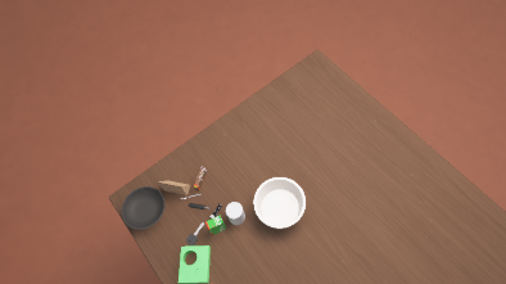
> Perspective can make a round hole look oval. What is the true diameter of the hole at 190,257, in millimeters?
30 millimetres
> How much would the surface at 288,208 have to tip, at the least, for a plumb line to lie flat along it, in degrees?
90 degrees
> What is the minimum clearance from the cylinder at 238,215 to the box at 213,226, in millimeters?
13 millimetres
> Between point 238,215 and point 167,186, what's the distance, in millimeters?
180 millimetres
